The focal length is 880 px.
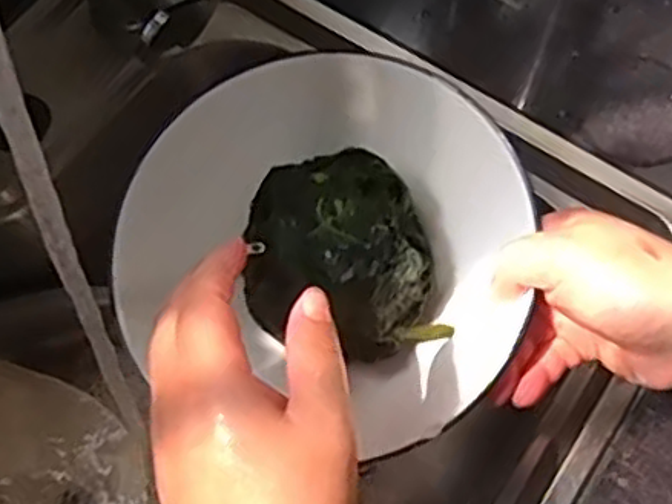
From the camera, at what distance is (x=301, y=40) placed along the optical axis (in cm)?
56.3

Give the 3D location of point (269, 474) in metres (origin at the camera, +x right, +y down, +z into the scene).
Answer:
(-0.021, 0.071, 0.279)

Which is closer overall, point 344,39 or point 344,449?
point 344,449

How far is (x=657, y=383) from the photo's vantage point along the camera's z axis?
14.20 inches

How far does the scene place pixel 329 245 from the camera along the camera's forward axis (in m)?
0.383

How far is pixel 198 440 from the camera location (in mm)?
284

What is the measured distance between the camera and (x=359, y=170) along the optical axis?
395mm

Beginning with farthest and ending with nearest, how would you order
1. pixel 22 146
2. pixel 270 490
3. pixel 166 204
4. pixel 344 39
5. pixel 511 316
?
pixel 344 39, pixel 166 204, pixel 511 316, pixel 22 146, pixel 270 490

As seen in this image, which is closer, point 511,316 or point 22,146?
point 22,146

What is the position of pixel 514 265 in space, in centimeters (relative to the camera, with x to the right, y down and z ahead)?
(7.5, 0.6, 36.9)

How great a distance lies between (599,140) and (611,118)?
0.68 inches

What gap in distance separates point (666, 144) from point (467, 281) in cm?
18.9

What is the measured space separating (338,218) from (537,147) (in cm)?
18.9

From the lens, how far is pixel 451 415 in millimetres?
373

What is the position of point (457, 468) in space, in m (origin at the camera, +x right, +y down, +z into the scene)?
(0.087, 0.154, 0.622)

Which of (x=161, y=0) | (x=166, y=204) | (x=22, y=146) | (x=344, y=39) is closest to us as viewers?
(x=22, y=146)

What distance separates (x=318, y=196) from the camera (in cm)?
39.4

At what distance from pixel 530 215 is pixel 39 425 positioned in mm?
328

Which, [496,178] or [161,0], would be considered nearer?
[496,178]

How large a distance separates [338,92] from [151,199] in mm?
105

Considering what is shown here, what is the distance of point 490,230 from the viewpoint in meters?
0.407

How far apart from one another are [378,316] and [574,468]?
0.465 feet

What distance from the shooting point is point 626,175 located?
506mm
